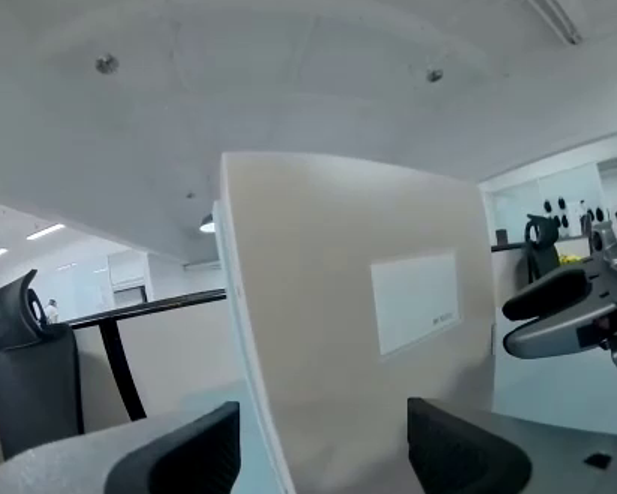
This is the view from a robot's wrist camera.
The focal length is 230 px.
- Taking 30 centimetres as the threshold, is point 219,333 beyond it from the camera?
- yes
- What's the z-distance of point 512,286 from the camera? A rough figure will do. Write numbers in words.
- eighty-seven centimetres
- Check the photo: how much farther is point 178,279 than point 429,144? A rough figure will do. Write numbers in words.
- two hundred nine centimetres
